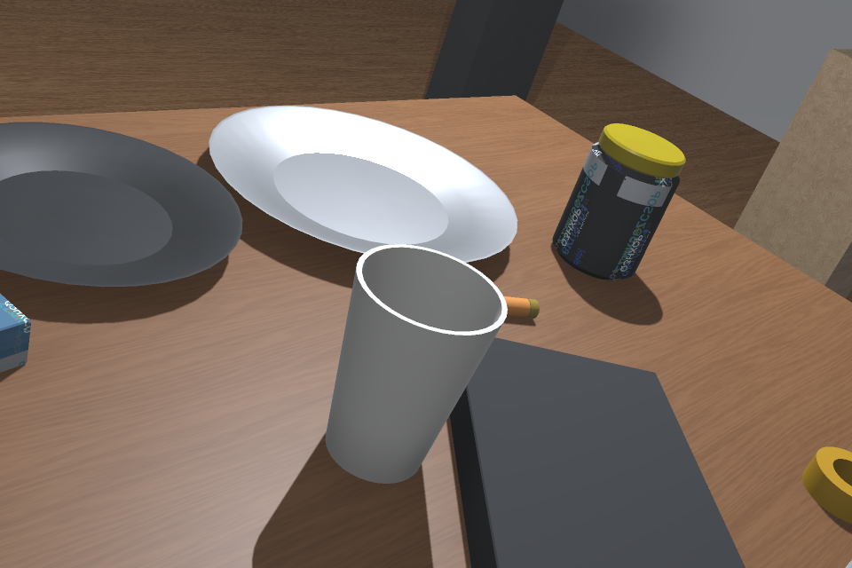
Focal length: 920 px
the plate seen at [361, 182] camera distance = 31.7 in
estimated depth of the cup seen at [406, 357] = 17.6 in
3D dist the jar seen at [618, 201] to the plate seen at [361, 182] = 8.7 in
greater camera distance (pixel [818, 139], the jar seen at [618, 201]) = pixel [818, 139]
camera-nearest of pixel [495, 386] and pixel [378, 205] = pixel [495, 386]
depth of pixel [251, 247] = 26.2 in
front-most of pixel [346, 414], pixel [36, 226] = pixel [346, 414]
